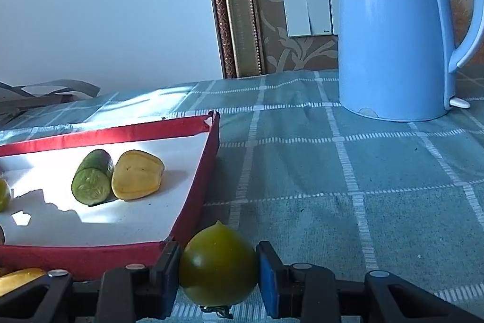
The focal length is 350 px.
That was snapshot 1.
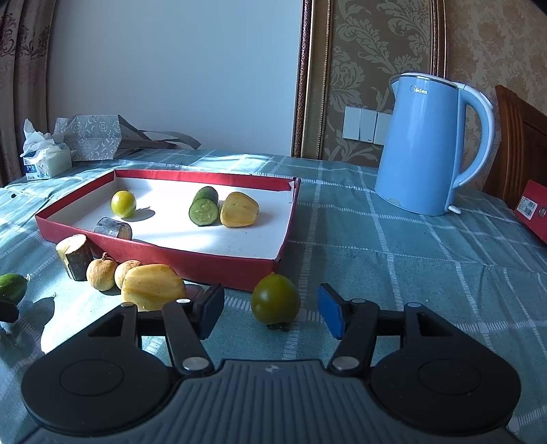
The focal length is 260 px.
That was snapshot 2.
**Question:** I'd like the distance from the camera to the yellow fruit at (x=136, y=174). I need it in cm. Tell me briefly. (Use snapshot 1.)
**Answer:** It's 28.6 cm away.

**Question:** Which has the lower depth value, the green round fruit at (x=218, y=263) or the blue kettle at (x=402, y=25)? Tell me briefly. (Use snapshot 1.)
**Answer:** The green round fruit.

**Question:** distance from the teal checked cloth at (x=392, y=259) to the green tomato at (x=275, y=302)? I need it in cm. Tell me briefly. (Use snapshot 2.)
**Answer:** Around 15.9 cm.

